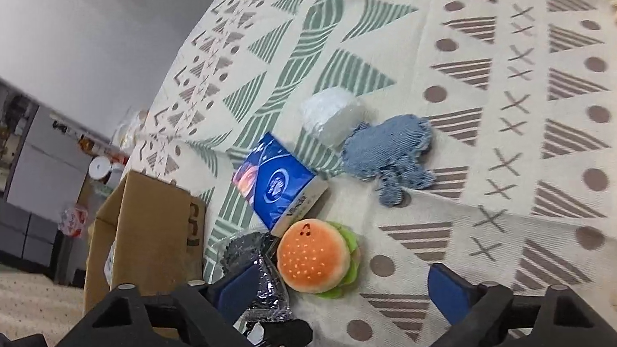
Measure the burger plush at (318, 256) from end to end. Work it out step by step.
True span ≈ 4.6 cm
Endpoints: (311, 293), (325, 222)
Span in the image = √((325 − 311)² + (293 − 222)²) = 72 px
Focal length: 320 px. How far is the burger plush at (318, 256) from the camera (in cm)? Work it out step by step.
Depth = focal length × true span ÷ span in the image = 320 × 4.6 ÷ 72 = 20.4 cm
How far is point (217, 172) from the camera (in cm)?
33.6
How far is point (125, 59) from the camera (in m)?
1.129
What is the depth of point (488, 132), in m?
0.195
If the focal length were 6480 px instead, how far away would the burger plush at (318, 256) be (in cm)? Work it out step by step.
Depth = focal length × true span ÷ span in the image = 6480 × 4.6 ÷ 72 = 414.0 cm
